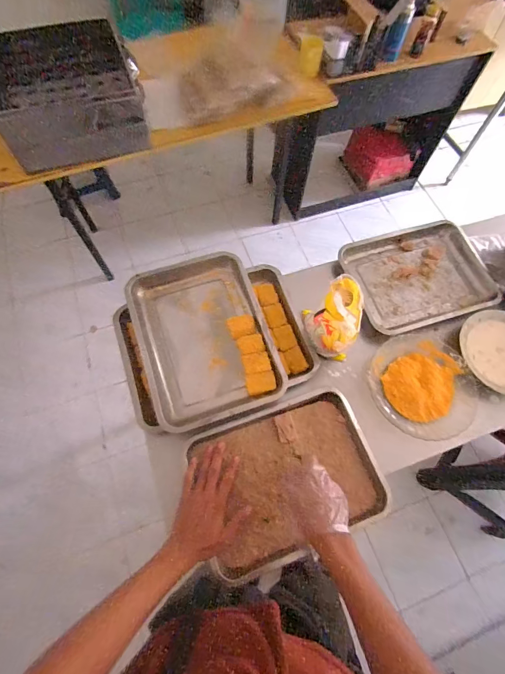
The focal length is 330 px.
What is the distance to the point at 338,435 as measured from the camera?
65.0cm

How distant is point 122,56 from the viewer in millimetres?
1028

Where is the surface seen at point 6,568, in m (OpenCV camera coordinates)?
(-0.939, 0.884, 1.269)

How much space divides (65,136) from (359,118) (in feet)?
4.03

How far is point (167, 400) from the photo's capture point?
0.63m

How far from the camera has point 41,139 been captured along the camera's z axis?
1.04 m

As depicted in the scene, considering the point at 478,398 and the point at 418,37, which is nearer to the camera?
the point at 478,398

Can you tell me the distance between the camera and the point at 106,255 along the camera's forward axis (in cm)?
174.4

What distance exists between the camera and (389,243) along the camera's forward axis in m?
0.84

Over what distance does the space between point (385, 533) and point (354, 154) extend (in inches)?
69.66

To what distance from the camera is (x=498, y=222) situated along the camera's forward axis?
0.90 m

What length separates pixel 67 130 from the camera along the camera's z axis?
1.09 m

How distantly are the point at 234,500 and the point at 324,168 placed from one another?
1635mm

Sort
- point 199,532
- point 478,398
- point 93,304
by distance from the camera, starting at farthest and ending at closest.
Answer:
1. point 93,304
2. point 478,398
3. point 199,532

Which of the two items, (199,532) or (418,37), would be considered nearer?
(199,532)

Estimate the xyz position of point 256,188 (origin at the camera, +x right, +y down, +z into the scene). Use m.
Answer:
(0.024, -0.804, 1.803)

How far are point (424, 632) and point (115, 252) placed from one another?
7.082 ft

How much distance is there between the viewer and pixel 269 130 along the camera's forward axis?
1643mm

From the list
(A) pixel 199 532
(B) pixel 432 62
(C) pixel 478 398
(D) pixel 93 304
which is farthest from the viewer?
(D) pixel 93 304

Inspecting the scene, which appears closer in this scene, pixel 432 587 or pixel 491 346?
pixel 491 346

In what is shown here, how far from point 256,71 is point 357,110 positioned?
61.9 centimetres

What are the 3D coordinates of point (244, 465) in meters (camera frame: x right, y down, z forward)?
(-0.015, 0.242, 0.627)

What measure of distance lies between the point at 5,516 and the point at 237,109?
1.75 metres
